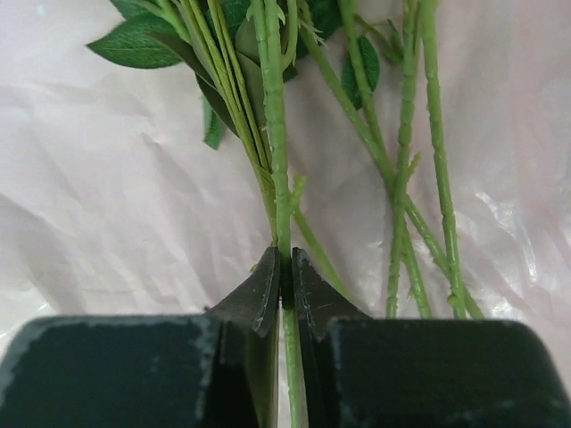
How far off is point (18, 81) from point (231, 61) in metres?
0.118

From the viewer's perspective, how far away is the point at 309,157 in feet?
0.550

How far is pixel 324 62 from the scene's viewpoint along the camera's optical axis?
15.8 cm

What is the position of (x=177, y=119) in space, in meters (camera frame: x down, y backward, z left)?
(-0.049, -0.174, 0.056)

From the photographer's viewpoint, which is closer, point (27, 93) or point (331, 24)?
point (331, 24)

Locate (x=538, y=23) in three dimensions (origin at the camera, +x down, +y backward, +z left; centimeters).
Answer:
(-8.6, -15.5, -11.1)

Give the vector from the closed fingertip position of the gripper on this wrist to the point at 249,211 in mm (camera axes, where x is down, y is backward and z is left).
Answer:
(-19, -22, 18)

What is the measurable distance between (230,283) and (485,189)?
0.129 m

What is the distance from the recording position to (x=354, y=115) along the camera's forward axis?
0.526ft

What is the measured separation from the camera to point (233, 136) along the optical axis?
17.1 centimetres

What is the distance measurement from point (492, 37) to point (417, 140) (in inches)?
2.28

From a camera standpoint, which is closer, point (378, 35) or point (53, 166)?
point (378, 35)

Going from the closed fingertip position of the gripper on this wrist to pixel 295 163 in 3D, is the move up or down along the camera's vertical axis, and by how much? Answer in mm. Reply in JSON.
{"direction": "up", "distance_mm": 42}

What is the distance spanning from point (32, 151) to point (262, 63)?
13.1cm

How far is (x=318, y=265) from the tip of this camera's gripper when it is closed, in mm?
25

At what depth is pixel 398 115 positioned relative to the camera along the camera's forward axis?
0.161 m

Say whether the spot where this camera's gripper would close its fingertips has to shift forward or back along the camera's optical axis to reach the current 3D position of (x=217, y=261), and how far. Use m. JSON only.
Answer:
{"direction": "forward", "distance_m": 0.023}

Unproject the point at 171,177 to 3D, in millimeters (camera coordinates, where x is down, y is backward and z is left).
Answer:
(-19, -175, 59)

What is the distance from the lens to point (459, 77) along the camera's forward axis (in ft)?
0.525

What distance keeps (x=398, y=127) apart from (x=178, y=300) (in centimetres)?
13.5

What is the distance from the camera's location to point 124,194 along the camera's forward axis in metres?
0.176

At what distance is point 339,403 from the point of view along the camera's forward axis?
0.030 metres

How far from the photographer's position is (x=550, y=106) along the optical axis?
0.154m

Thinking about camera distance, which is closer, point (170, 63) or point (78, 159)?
point (170, 63)

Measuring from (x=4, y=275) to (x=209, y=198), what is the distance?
112 mm
